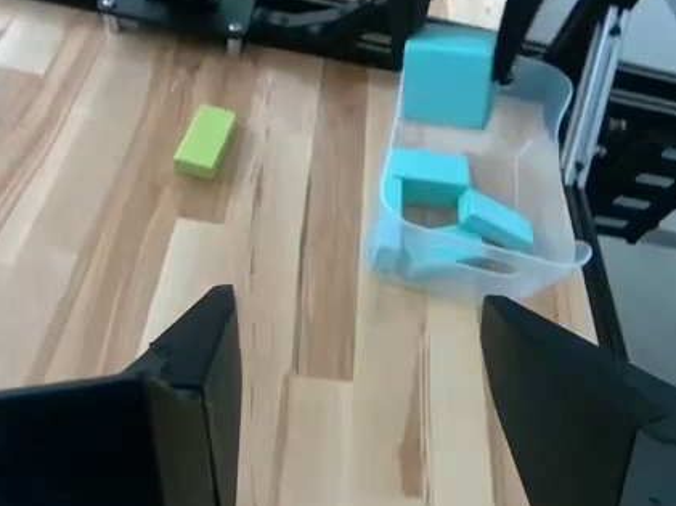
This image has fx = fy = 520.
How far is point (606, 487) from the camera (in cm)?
6.2
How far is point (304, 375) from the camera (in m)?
0.326
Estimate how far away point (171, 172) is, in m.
0.391
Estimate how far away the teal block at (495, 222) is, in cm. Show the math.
Actual size ≈ 6.4 cm
Endpoints: (458, 204), (533, 241)
Size in pixels = √((533 - 458)² + (241 - 204)²) = 84 px
Distance from the camera = focal length × actual size / size in pixels = 520 × 6.4 / 84 = 39.6 cm
